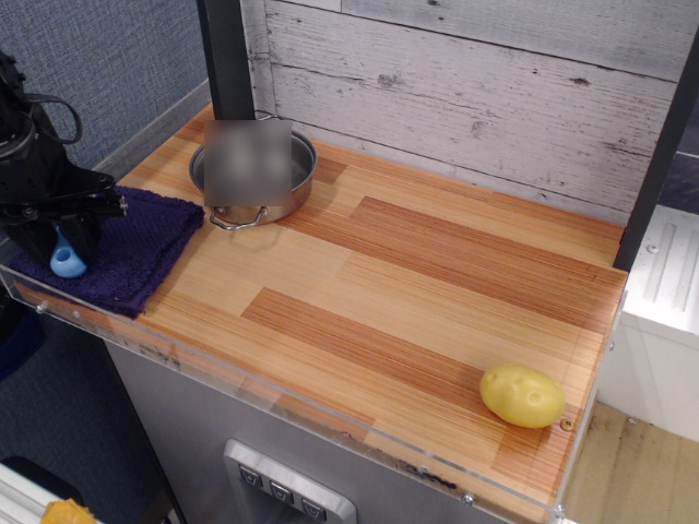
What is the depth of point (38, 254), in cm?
44.8
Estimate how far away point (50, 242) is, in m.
0.46
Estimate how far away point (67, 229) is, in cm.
42.9
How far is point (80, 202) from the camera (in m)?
0.43
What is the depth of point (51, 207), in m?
0.43
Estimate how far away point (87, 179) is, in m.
0.42
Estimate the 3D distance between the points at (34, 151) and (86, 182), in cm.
3.5
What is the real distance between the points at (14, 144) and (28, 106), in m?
0.04
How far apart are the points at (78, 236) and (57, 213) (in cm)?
1.9
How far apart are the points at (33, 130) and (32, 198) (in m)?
0.04
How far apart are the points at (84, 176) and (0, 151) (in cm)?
5.7
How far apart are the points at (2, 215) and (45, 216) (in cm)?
2.5
